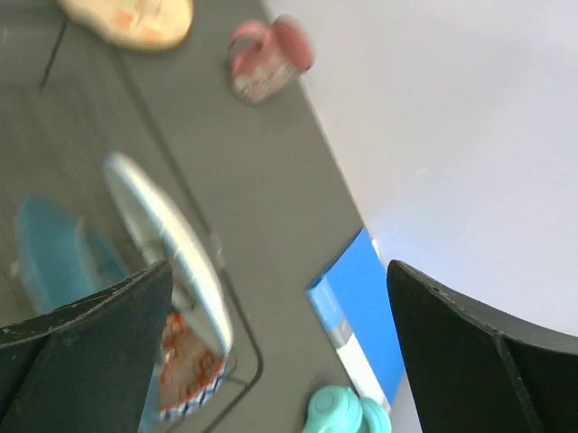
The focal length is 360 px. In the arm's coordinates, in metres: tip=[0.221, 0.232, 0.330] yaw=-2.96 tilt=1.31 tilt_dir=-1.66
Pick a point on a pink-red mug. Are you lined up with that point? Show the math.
Pink-red mug: pixel (277, 54)
Where the gripper would land, going straight down: (63, 306)
Offset right in the picture ~ 0.177 m
Offset up in the picture ~ 0.362 m
Picture right, in the arm's axes = (cos(yaw), sin(yaw)) = (cos(-2.96), sin(-2.96)) = (-0.984, -0.181)
Picture up, in the arm's axes = (-sin(yaw), cos(yaw)) = (0.181, -0.984)
Move = offset right * picture right + offset up * picture up = 0.177 * (-0.984, -0.181) + 0.362 * (0.181, -0.984) = (-0.109, -0.388) m
Goal = tip + move = (0.221, 0.232) + (-0.109, -0.388) = (0.112, -0.156) m
Distance to move = sqrt((-0.109)**2 + (-0.388)**2) = 0.403 m
Lined up (within 0.02 m)? 0.403 >= 0.02, so no
